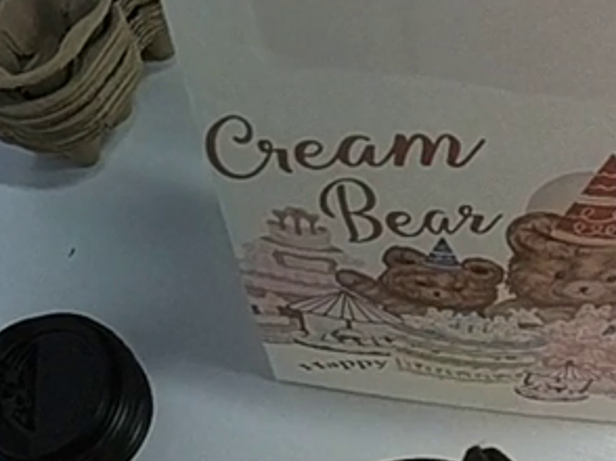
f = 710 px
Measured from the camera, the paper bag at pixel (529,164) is 18.7 cm away.
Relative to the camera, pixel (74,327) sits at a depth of 35.2 cm.
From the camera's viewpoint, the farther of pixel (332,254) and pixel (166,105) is pixel (166,105).
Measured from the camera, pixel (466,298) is 24.9 cm away.
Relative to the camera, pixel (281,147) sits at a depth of 20.9 cm.
